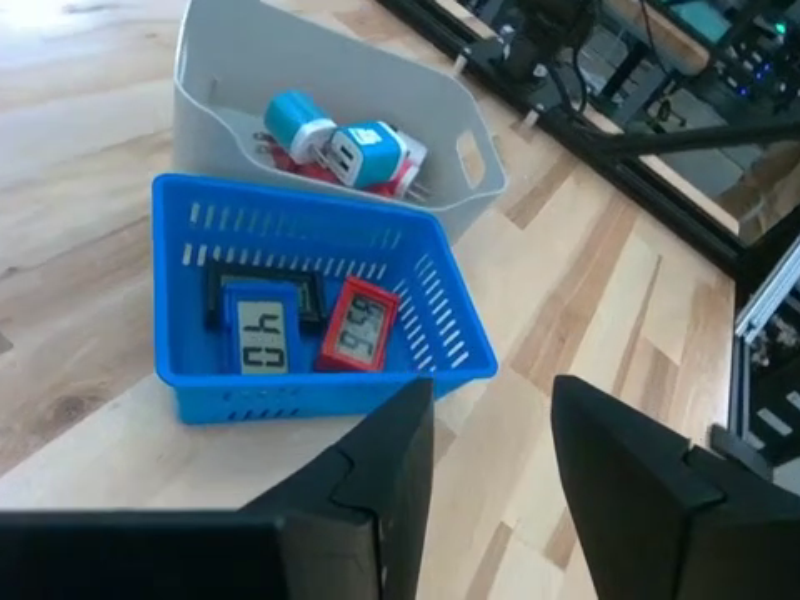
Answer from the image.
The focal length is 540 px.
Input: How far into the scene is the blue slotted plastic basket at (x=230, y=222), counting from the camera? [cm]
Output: 27.5 cm
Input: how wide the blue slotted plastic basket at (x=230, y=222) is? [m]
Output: 0.152 m
